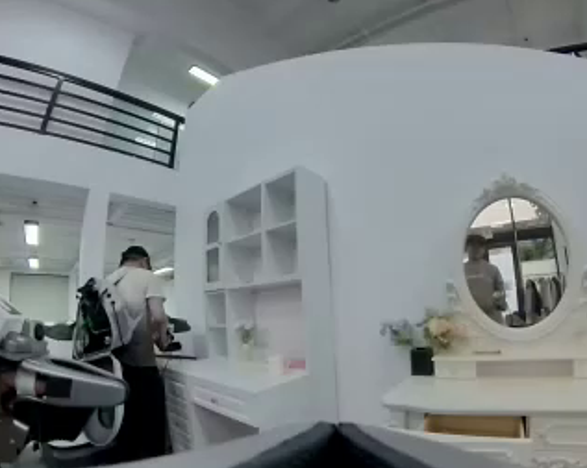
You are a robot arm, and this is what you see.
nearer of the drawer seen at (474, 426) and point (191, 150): drawer seen at (474, 426)
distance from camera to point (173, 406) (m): 1.58
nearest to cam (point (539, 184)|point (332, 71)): point (539, 184)
